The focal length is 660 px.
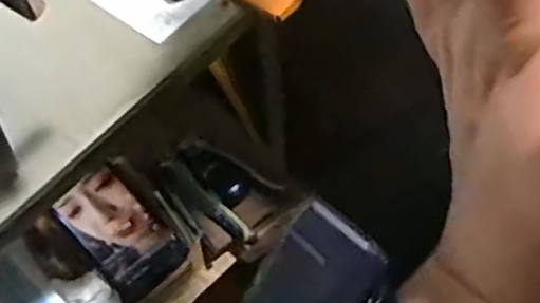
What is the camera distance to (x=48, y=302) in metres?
0.564

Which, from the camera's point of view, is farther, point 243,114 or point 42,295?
point 243,114

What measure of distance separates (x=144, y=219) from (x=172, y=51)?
198mm

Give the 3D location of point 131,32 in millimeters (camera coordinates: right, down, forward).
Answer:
(-105, -91, 514)

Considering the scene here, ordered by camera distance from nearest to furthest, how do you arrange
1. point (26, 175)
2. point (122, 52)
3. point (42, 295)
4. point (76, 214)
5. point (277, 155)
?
point (26, 175)
point (122, 52)
point (42, 295)
point (76, 214)
point (277, 155)

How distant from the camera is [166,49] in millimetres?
507

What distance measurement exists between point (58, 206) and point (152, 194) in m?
0.091

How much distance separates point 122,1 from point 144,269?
246mm

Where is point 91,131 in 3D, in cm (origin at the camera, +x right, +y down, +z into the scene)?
(-12.4, -1.4, 47.1)

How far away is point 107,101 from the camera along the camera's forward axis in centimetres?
48.6

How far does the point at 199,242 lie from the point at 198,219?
0.084ft

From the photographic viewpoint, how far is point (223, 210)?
659mm

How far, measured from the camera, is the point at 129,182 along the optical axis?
2.174 ft

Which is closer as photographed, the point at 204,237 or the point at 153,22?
the point at 153,22

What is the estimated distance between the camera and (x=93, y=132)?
0.471m

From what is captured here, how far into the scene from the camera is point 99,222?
2.069ft

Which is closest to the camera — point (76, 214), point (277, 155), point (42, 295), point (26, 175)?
point (26, 175)

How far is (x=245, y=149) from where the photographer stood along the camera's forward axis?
2.547 ft

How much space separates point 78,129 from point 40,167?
37mm

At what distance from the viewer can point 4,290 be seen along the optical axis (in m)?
0.565

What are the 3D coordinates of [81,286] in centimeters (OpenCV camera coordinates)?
(-17.1, 12.3, 61.1)

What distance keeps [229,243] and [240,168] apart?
0.085m

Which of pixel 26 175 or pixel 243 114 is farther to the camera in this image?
pixel 243 114
